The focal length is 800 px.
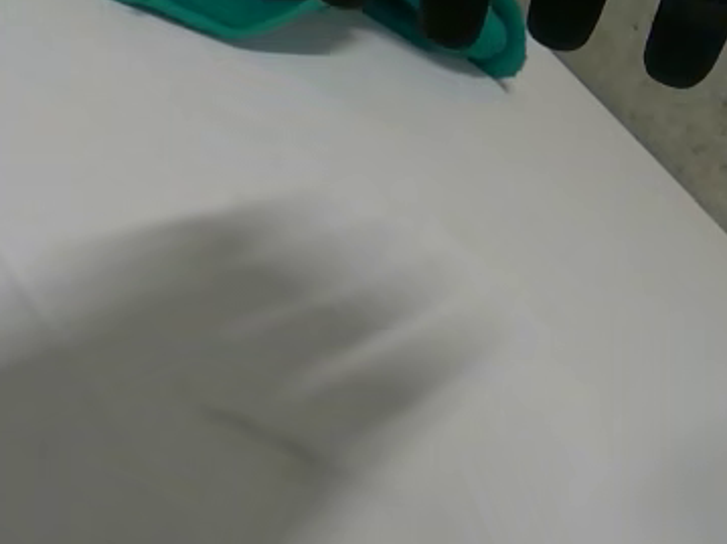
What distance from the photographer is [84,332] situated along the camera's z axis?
7.47 inches

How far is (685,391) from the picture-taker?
364 mm

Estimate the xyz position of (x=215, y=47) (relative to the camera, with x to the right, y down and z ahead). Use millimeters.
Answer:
(-58, -88, 313)

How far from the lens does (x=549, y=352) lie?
31.2cm

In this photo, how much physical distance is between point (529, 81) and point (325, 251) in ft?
1.08

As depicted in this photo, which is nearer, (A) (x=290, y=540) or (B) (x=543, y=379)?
(A) (x=290, y=540)

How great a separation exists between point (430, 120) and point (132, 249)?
0.21m

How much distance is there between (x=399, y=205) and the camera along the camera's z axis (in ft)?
1.04

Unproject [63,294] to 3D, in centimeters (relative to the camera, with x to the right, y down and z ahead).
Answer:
(-7.4, 0.5, 19.3)

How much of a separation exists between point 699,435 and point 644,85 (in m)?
0.35

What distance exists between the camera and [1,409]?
0.17 meters

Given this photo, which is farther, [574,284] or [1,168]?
[574,284]

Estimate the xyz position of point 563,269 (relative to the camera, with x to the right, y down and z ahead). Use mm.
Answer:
(91, -1, 371)

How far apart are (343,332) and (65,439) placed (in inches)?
3.83

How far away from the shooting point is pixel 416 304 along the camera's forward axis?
0.28 metres

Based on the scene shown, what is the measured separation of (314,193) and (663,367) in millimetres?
186

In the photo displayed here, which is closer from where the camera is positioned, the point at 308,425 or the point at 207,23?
the point at 308,425

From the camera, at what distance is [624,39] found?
0.62 metres

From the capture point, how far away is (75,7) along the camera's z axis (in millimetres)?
272

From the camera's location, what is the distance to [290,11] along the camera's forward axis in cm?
34.1

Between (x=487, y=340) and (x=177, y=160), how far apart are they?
126mm
